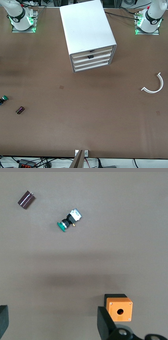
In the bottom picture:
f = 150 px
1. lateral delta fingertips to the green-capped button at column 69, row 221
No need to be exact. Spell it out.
Right by three centimetres
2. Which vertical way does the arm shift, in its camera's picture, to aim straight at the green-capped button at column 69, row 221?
Up
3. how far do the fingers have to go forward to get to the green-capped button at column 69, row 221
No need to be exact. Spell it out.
Thirty-four centimetres
